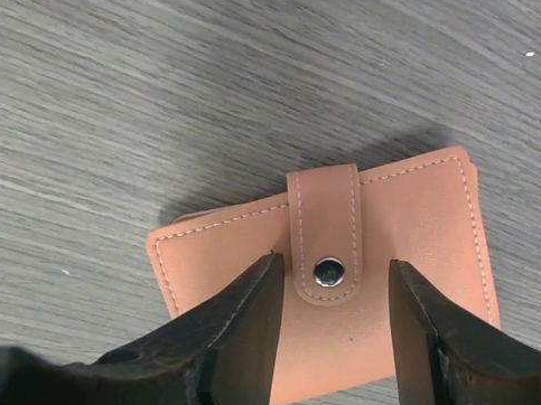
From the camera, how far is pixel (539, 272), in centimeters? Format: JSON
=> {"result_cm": 18.0}
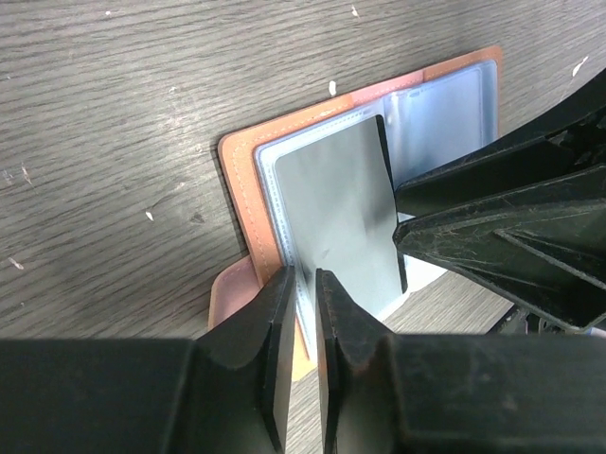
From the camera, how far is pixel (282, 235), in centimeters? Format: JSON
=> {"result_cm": 14.3}
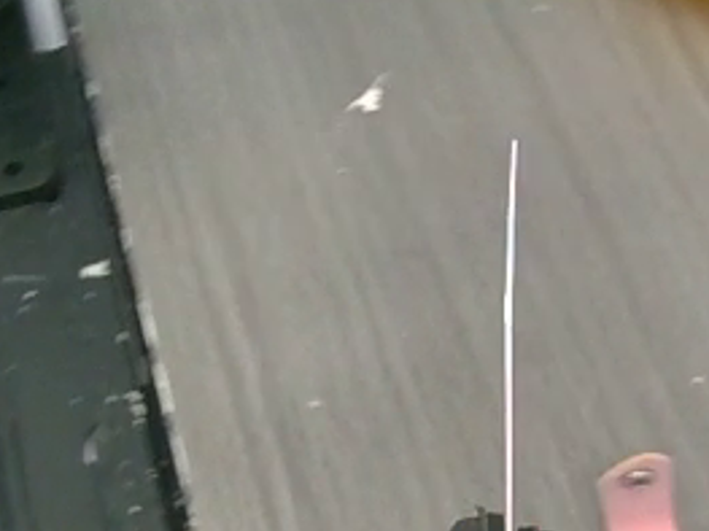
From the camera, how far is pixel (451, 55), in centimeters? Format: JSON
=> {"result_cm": 47.2}
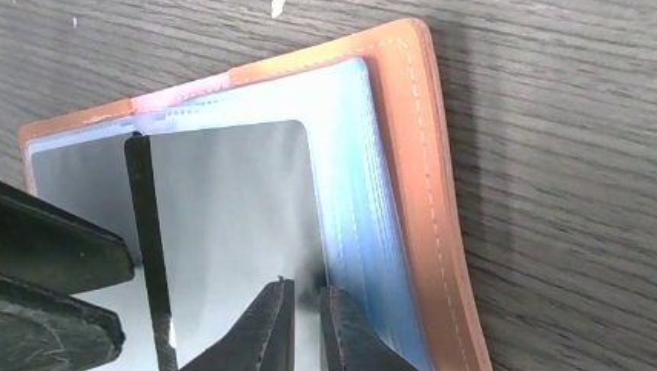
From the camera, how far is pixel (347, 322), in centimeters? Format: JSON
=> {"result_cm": 11.7}
